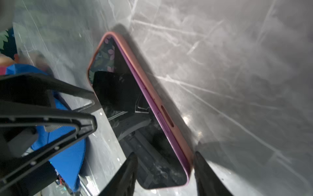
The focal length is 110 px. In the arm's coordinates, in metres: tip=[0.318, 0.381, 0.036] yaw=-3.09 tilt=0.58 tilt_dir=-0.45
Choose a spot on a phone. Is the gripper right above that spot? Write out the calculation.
Phone: pixel (122, 94)
Going straight down, the gripper lands at: (163, 155)
Error right in the picture ≈ -0.049 m
Error up in the picture ≈ 0.046 m
Picture right, in the arm's axes = (cos(yaw), sin(yaw)) = (cos(-3.09), sin(-3.09)) = (-0.999, -0.052)
Picture up, in the arm's axes = (-sin(yaw), cos(yaw)) = (0.052, -0.999)
Move = error right × picture right + error up × picture up = -0.049 × (-0.999, -0.052) + 0.046 × (0.052, -0.999) = (0.051, -0.043) m
Goal = tip + move = (0.318, 0.381) + (0.051, -0.043) = (0.369, 0.338) m
Length of the move = √(0.051² + (-0.043)²) = 0.067 m
Lined up (within 0.02 m)? 0.067 ≥ 0.02, so no
